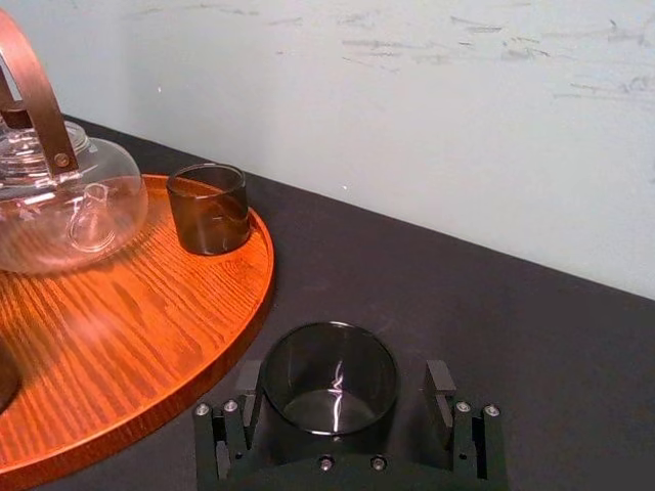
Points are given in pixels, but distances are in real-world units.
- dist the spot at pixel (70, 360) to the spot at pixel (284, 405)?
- 14.6 cm.
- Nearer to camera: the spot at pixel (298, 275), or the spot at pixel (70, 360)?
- The spot at pixel (70, 360).
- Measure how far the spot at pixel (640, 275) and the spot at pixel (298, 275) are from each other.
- 28.9 cm.
